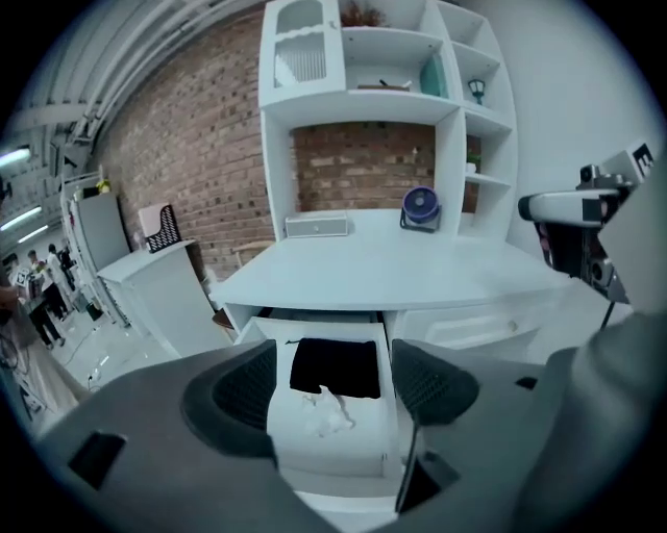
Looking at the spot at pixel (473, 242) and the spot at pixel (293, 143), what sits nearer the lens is the spot at pixel (473, 242).
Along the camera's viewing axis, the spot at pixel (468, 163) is 434 mm out.
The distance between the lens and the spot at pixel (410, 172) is 706 mm.
